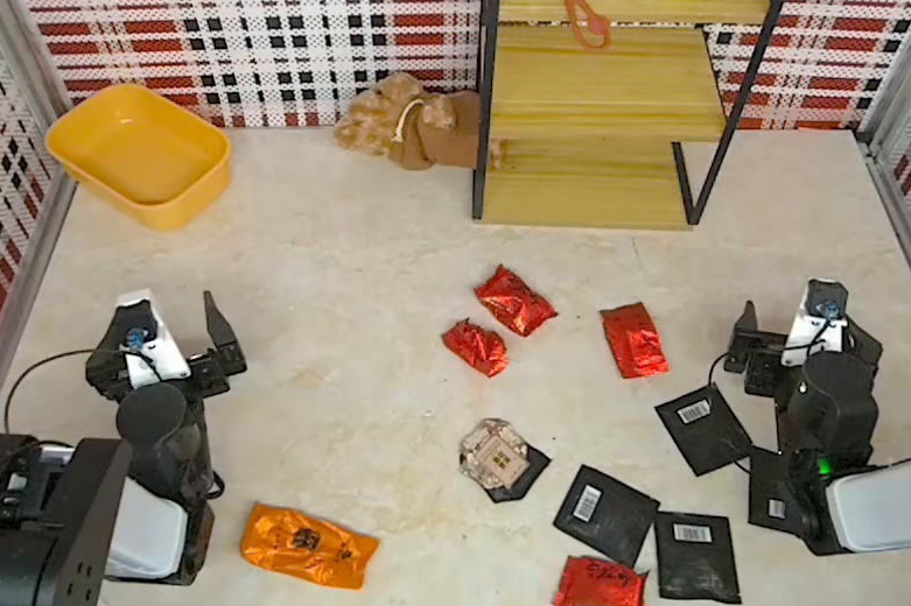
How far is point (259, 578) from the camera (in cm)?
85.6
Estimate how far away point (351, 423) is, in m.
0.955
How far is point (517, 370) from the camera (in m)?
1.000
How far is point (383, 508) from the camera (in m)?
0.899
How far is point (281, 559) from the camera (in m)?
0.852
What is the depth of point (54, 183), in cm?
125.6
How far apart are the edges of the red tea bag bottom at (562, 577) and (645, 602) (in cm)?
8.2
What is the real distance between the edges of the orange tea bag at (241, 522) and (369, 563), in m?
0.137
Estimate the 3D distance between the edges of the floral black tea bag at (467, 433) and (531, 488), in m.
0.089
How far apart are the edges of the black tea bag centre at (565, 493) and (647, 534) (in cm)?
9.2
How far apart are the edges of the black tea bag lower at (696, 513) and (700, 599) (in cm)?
8.1
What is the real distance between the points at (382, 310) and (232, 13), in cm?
44.7
